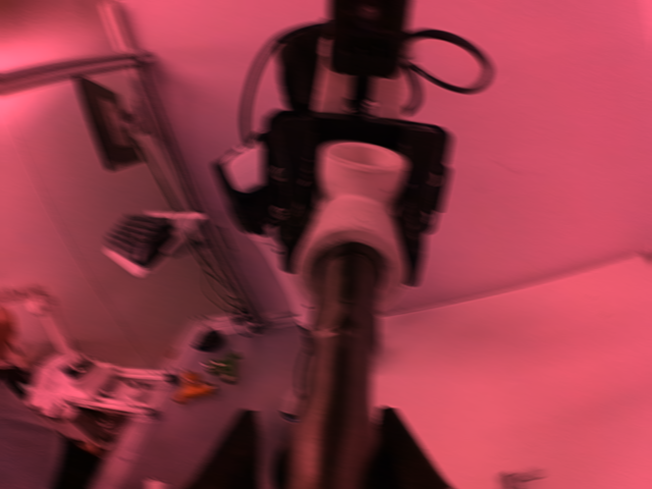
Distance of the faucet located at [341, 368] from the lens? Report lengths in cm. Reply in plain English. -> 7.8 cm.
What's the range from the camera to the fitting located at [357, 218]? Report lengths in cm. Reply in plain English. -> The fitting located at [357, 218] sits about 11.5 cm away.
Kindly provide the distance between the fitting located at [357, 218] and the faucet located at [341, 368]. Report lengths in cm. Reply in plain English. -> Approximately 5.3 cm.
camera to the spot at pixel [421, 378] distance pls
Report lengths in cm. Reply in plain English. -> Maybe 61.0 cm.
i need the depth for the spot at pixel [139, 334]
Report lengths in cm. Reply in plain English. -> Somewhere near 171.9 cm.
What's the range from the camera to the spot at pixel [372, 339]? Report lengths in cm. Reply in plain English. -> Looks like 8.8 cm.
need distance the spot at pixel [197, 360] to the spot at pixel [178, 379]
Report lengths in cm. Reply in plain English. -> Around 7.7 cm, point to point.
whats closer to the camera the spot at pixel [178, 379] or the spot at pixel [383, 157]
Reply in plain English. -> The spot at pixel [383, 157] is closest.
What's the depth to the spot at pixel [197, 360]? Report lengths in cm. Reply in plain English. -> I'd estimate 88.5 cm.
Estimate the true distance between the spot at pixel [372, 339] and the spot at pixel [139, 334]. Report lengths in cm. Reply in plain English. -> Around 196.9 cm.
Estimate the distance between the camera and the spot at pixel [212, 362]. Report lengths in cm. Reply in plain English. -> It's roughly 80.6 cm from the lens.
